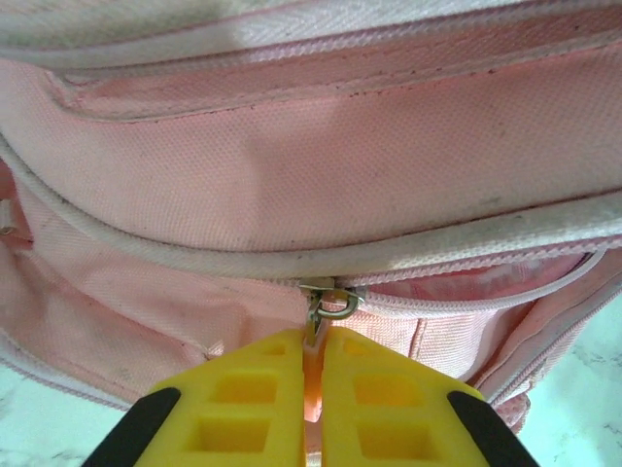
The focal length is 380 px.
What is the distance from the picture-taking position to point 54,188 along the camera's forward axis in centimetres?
9.6

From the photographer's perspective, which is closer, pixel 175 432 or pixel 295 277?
pixel 175 432

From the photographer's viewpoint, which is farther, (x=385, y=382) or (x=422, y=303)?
(x=422, y=303)

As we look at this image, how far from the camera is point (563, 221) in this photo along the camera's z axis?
6.7cm

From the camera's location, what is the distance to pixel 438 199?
72mm

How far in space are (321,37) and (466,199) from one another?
39 millimetres

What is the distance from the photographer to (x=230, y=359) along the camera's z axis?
0.07m

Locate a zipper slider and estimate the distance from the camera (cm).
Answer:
[329,299], 8.6 cm

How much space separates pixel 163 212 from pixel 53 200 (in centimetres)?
3.6

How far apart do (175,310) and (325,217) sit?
61mm

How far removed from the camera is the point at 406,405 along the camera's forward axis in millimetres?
65

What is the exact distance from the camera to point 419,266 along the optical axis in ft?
0.25

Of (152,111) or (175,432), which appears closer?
(175,432)

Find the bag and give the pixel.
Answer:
(311,165)

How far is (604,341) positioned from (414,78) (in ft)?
0.97

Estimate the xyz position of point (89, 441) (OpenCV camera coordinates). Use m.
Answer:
(-0.099, 0.094, 0.169)

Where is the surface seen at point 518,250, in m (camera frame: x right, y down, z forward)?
(0.040, 0.004, 0.072)

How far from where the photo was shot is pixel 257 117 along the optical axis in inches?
3.00

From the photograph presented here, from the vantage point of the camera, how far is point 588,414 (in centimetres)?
26.1
